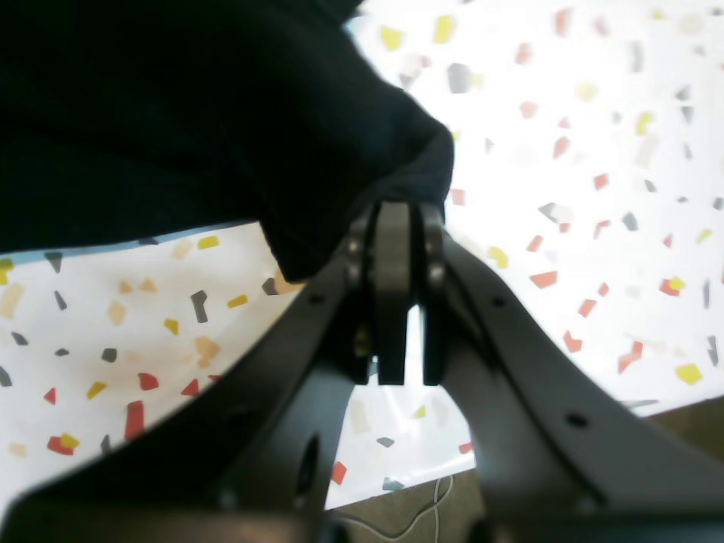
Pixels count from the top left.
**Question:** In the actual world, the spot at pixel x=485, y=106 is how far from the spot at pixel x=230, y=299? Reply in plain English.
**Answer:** Estimated: 5.8 inches.

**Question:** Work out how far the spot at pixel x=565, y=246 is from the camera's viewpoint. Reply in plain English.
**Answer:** It's roughly 7.6 inches from the lens.

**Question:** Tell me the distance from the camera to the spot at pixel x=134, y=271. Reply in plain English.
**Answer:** I'd say 7.8 inches.

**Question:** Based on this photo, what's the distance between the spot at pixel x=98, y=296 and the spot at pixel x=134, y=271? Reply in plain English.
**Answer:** My estimate is 0.8 inches.

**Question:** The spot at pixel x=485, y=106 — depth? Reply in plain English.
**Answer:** Estimated at 7.4 inches.

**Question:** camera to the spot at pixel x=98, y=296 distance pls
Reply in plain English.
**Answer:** Roughly 7.8 inches.

